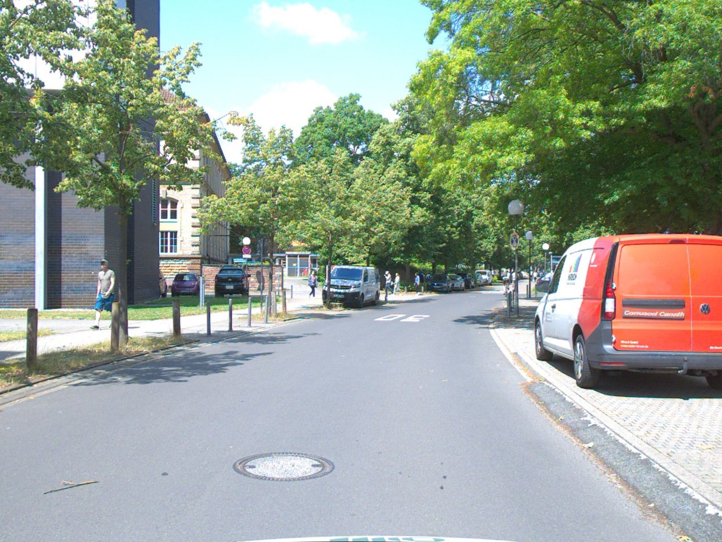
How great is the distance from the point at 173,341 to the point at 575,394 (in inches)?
378

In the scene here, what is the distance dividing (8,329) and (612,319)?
52.4 ft

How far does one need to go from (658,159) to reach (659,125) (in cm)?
136

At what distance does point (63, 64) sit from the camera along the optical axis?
8377 millimetres

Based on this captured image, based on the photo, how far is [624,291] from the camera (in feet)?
26.1

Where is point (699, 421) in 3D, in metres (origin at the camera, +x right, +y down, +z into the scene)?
(3.15, 1.34, 6.86)

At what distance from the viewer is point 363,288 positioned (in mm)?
35093

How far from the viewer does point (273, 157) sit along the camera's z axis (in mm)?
23844

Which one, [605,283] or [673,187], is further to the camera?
[673,187]

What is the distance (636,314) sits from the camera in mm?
8170

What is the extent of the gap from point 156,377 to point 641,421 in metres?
6.68

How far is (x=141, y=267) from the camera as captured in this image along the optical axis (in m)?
34.9

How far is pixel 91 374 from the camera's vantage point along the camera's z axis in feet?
34.8

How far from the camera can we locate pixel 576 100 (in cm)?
2060

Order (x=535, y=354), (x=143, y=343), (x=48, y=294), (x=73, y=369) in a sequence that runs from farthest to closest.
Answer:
(x=48, y=294) → (x=143, y=343) → (x=535, y=354) → (x=73, y=369)

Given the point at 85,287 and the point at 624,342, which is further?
the point at 85,287

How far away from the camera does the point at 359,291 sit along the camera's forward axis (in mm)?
34331

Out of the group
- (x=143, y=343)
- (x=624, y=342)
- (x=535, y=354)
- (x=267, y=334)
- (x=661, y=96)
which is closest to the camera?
(x=624, y=342)

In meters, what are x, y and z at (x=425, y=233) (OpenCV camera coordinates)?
(5.74, -3.16, 65.26)

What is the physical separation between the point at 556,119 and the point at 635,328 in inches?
429

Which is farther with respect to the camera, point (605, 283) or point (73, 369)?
point (73, 369)

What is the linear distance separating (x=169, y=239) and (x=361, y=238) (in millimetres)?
22683

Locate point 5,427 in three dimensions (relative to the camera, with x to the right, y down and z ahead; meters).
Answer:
(-3.48, 1.46, 7.08)
